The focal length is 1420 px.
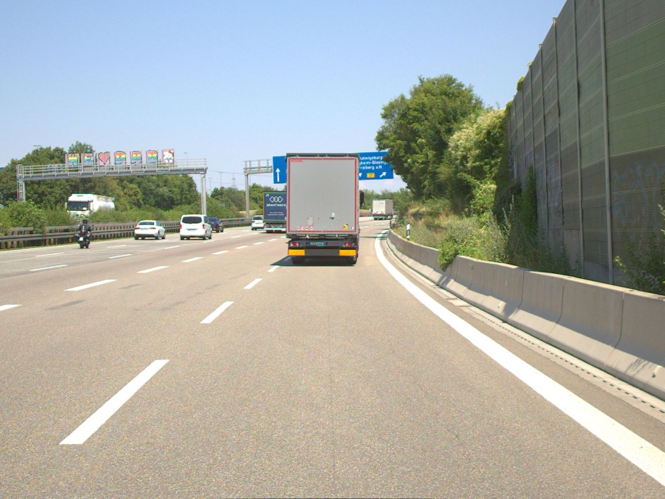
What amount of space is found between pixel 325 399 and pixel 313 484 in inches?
161

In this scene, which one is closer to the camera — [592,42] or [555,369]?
[555,369]

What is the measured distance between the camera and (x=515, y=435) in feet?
34.1

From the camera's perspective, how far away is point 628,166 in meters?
19.1

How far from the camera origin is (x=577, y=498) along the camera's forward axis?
799 centimetres

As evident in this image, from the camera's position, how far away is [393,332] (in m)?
19.9

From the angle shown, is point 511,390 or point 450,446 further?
point 511,390

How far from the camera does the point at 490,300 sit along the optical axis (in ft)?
85.7

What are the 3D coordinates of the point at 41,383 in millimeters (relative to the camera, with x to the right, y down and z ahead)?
(-2801, 1282, 13691)

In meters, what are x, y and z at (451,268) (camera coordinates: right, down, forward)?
(3.13, 0.49, 37.42)

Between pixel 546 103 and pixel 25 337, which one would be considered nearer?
pixel 25 337

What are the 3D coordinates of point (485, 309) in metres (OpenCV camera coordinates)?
(2.73, 1.06, 25.42)

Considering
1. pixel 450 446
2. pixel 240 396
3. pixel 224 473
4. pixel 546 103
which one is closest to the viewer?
pixel 224 473

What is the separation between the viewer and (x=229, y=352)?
1689cm

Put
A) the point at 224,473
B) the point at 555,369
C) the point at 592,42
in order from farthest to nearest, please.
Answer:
the point at 592,42 > the point at 555,369 > the point at 224,473

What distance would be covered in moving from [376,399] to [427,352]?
4.46m

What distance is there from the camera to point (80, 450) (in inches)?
381

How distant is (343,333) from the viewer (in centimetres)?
1950

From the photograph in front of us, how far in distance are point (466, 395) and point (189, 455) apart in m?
3.94

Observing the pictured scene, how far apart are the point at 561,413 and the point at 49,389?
478 centimetres

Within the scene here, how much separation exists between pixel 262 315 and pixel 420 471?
1473cm

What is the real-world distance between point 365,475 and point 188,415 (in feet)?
9.98

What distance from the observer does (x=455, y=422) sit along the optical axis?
36.3 ft
